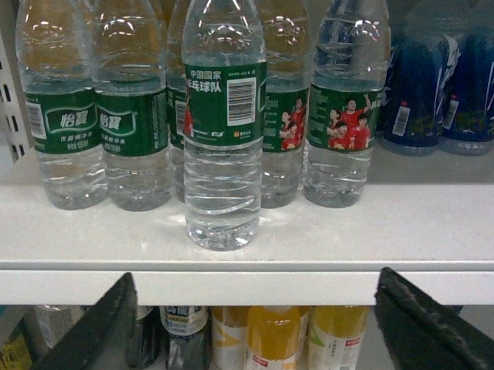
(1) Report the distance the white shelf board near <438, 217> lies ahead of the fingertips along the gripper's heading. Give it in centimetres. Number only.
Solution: 24.4
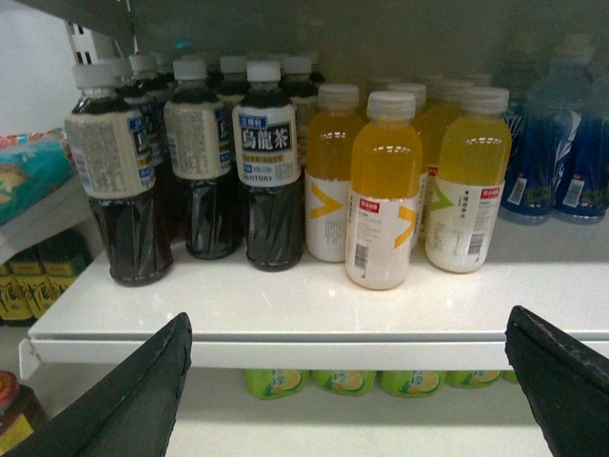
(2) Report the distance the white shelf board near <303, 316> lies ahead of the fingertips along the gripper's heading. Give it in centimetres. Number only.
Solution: 19.7
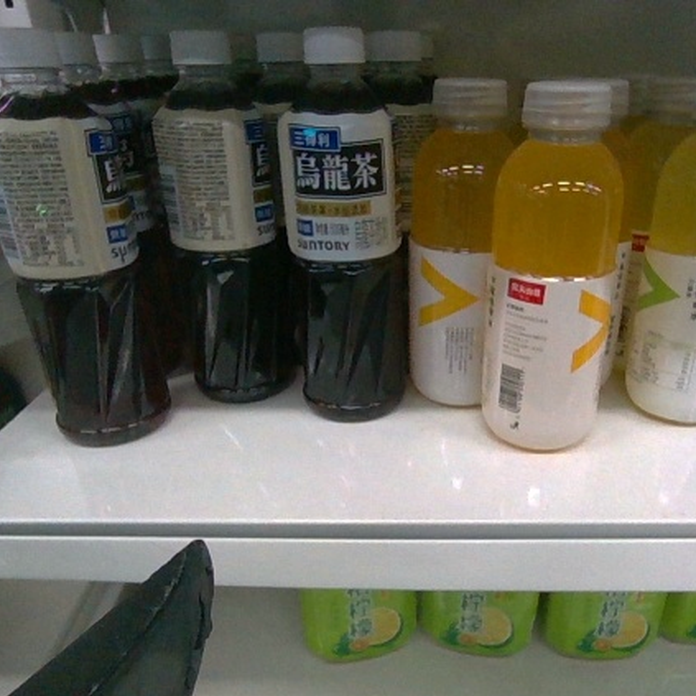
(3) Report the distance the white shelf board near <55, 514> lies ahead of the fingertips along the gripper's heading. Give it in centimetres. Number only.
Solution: 18.1
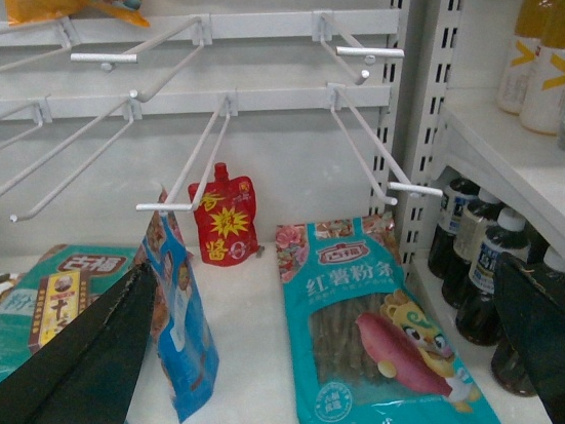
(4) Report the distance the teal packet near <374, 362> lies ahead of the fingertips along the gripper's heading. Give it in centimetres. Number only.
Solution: 21.9
